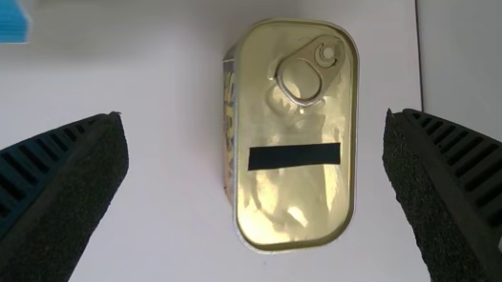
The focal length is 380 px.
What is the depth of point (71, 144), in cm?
9.4
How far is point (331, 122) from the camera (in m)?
0.153
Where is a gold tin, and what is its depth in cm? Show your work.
Pixel: (296, 118)
Endpoints: (291, 20), (291, 249)
Apparent size = 249 - 20 = 229 px
Physical size: about 9.2 cm
Depth = focal length * physical size / apparent size = 380 * 9.2 / 229 = 15.3 cm
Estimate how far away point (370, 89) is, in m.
0.222
